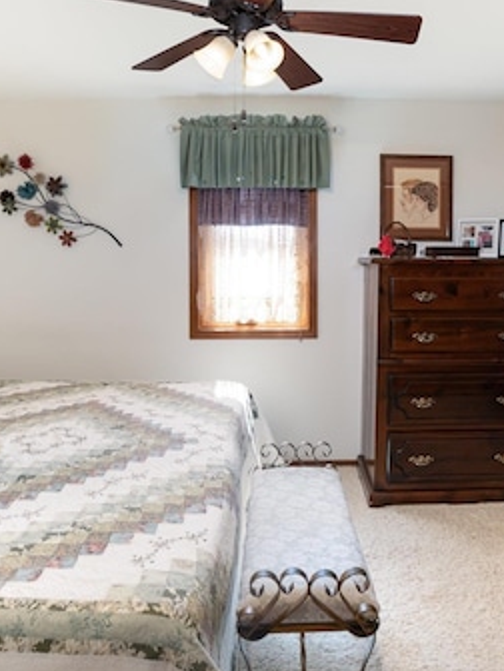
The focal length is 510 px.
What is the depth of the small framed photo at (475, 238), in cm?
317.2
